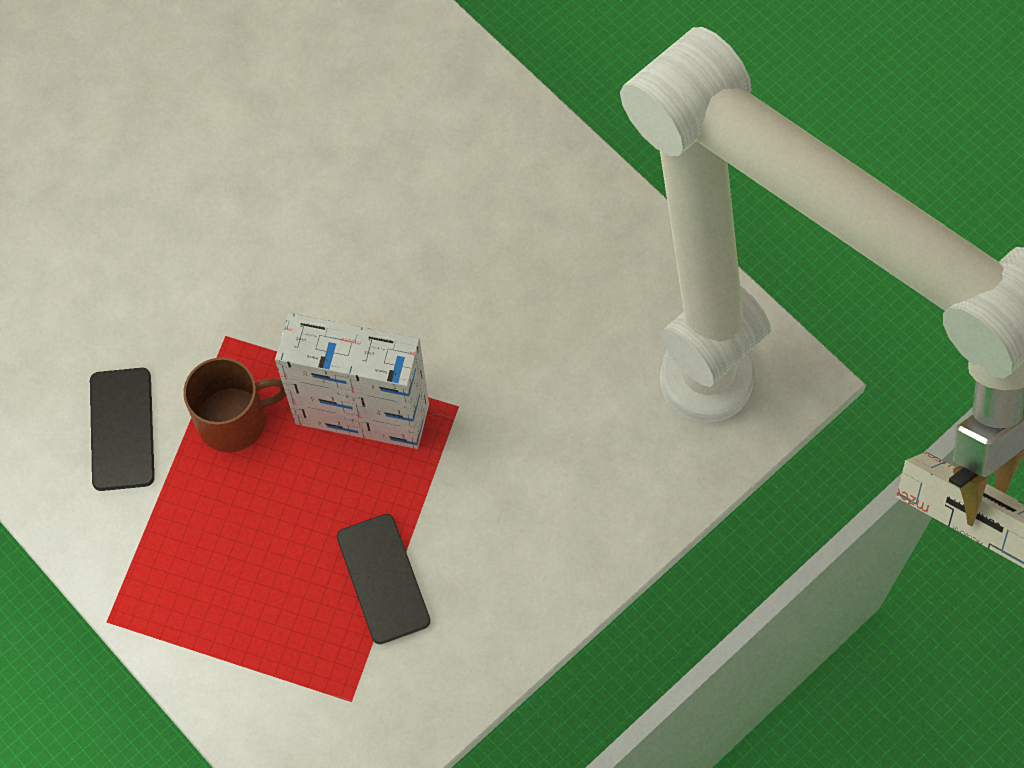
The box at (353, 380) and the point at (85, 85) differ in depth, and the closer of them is the box at (353, 380).
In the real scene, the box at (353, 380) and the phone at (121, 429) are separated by 0.4 meters, point to point.
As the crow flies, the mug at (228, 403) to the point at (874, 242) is 0.9 meters.
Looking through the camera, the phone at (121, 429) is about 2.5 meters away.
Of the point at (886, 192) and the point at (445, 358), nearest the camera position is the point at (886, 192).
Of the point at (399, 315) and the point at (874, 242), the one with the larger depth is the point at (399, 315).
